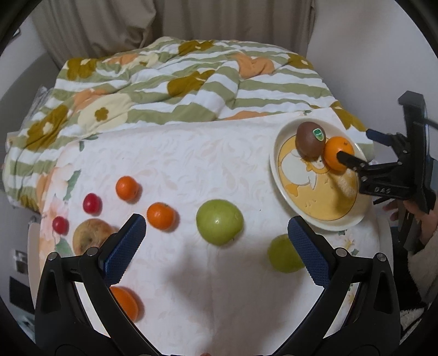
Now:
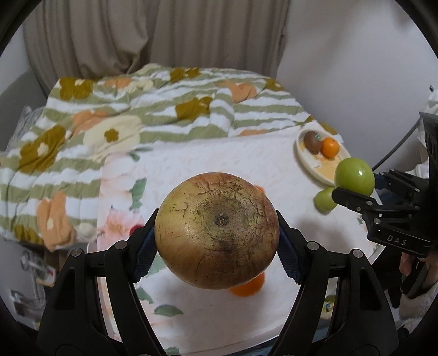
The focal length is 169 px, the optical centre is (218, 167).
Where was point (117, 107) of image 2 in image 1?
[116, 84]
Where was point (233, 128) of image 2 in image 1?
[229, 108]
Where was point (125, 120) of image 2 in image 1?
[116, 98]
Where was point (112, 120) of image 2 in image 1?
[104, 99]
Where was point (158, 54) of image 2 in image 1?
[171, 27]
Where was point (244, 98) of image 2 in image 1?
[256, 74]
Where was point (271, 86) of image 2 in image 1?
[295, 63]
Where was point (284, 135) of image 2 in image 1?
[268, 124]
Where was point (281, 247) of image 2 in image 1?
on the gripper
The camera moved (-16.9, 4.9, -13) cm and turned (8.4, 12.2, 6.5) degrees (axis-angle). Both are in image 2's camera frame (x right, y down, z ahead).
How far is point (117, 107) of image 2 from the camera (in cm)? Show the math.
Same point in image 1: (116, 84)
Lens distortion: too large to triangulate
Depth ~ 70.4 cm
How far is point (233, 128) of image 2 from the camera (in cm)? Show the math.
Same point in image 1: (229, 108)
Lens distortion: small
Corrected for the turn = (229, 108) rotated by (-8.4, -12.2, -6.5) degrees = (188, 135)
Shift in x = 188 - 233 = -45 px
Pixels from centre = 188 - 218 = -30 px
Depth = (focal length * move right - pixels from centre * move ahead) / shift = (169 * (-16.9) - (-30) * (-13)) / (-45) = (-2856.1 - 390) / (-45) = -3246.1 / (-45) = 72.1 cm
